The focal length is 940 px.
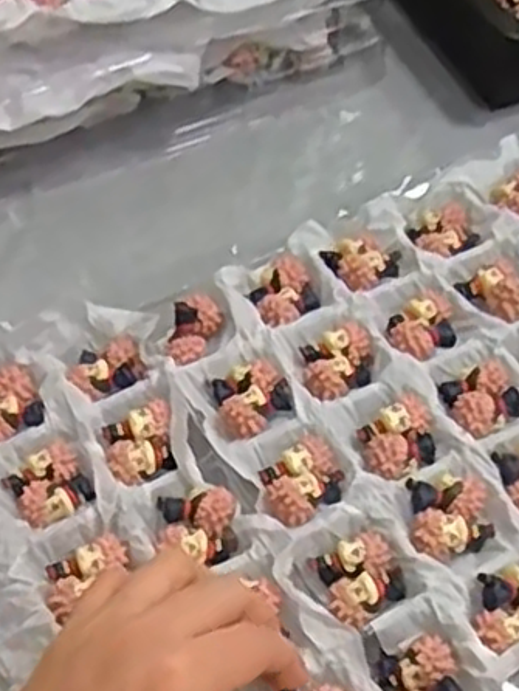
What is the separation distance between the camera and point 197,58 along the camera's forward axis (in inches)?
21.07

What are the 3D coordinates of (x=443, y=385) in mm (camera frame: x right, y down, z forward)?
(83, 19, 432)

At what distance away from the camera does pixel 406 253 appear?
475 mm

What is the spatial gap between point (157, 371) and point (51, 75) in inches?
7.40

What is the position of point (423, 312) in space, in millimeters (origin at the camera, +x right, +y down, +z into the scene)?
(77, -14, 449)

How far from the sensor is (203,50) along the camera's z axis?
1.778 ft

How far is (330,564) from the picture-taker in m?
0.376

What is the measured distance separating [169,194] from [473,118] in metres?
0.193

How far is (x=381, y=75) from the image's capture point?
2.027ft

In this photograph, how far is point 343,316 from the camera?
44.8 cm

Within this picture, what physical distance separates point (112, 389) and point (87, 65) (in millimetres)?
190

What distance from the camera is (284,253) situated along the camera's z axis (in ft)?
1.562

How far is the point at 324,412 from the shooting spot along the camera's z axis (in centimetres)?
41.5

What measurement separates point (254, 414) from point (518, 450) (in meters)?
0.114

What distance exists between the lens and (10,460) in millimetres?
395

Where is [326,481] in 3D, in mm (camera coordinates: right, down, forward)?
(28, 57, 390)
